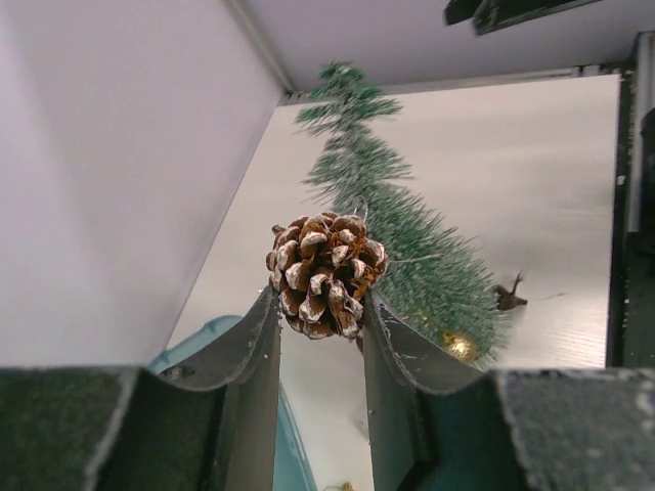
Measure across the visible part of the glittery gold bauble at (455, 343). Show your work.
Physical span ≈ 4.2 cm
Edge pixels: (443, 335), (477, 356)
Span in the image = √((477 − 443)² + (356 − 335)²) = 40 px
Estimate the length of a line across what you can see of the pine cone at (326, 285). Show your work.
Physical span ≈ 4.6 cm
Edge pixels: (326, 213), (326, 336)
Span in the image = 336 − 213 = 123 px
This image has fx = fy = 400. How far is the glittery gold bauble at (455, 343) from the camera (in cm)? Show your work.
Distance = focal length × physical span / span in the image = 400 × 4.2 / 40 = 42.0 cm
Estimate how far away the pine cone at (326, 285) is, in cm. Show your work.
Distance = focal length × physical span / span in the image = 400 × 4.6 / 123 = 15.0 cm
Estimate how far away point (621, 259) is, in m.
0.518
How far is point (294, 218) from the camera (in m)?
0.791
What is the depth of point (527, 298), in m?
0.543
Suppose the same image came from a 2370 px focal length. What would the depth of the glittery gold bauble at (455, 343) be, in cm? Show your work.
Distance = focal length × physical span / span in the image = 2370 × 4.2 / 40 = 248.8 cm
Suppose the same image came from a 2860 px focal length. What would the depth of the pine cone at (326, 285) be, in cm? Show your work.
Distance = focal length × physical span / span in the image = 2860 × 4.6 / 123 = 107.0 cm
